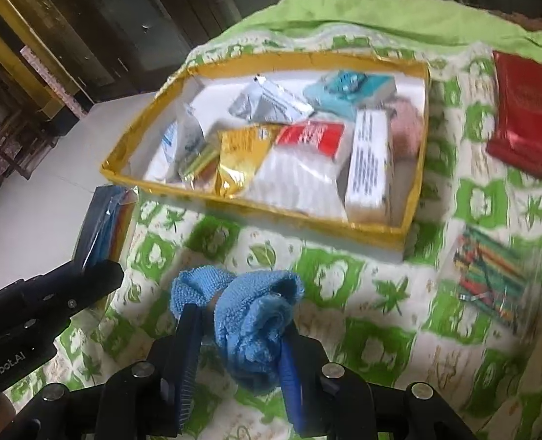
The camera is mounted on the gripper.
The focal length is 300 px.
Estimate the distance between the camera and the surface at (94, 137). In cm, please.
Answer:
It's roughly 177.5 cm from the lens.
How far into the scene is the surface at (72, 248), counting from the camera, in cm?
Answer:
It's roughly 118.1 cm from the lens.
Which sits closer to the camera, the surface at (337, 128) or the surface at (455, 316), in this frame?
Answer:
Going with the surface at (455, 316).
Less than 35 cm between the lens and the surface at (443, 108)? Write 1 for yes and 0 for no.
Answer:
1
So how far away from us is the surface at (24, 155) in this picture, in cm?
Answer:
It's about 214.7 cm away.
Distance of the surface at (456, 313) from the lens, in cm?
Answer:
I'd say 15.0 cm.
